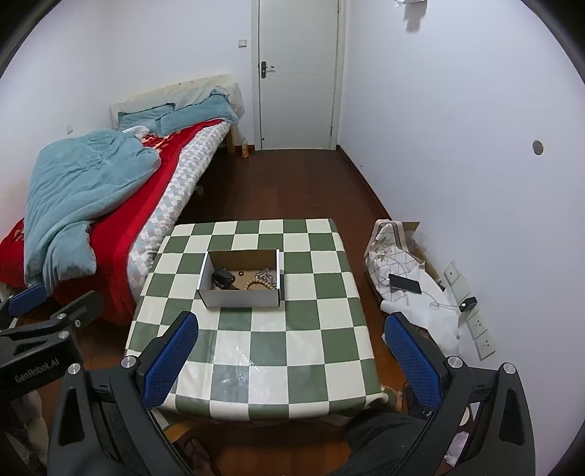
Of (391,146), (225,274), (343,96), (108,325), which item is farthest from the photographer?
(343,96)

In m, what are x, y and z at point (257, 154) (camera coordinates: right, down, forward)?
(-0.363, -1.022, 2.280)

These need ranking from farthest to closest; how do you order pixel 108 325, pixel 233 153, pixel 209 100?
pixel 233 153 > pixel 209 100 > pixel 108 325

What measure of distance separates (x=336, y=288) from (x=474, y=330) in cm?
63.7

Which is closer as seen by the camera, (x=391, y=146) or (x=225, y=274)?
(x=225, y=274)

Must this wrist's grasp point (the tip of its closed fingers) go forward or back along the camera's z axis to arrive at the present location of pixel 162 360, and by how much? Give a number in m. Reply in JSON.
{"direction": "back", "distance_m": 0.059}

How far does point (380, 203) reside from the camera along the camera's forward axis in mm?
1500

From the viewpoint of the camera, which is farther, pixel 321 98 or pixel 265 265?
pixel 321 98

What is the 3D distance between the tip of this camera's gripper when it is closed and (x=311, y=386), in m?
0.333

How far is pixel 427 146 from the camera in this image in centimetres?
87.6

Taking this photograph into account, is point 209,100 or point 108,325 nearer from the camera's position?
point 108,325

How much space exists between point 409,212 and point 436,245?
0.974ft

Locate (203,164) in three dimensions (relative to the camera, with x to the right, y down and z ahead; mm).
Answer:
(-500, -480, 1162)

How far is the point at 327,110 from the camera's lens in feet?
6.755

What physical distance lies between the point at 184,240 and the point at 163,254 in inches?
3.18

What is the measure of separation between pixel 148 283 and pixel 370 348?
58.2cm

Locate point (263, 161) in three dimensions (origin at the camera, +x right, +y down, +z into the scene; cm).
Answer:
(-28.1, -87.6, 213.5)

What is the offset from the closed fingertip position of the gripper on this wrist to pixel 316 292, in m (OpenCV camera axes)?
(0.058, 0.068, 0.402)

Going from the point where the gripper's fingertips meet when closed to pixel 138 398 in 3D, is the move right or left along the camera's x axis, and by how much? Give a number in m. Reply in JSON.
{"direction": "left", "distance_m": 0.050}

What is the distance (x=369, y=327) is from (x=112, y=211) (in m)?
1.189

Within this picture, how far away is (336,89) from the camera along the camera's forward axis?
1888 mm

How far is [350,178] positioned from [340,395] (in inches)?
73.07

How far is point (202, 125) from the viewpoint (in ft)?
5.073

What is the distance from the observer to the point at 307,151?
93.15 inches

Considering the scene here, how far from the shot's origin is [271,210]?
1519 millimetres

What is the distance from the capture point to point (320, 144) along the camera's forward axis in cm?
235.5

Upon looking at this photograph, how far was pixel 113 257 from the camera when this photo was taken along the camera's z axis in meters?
0.532
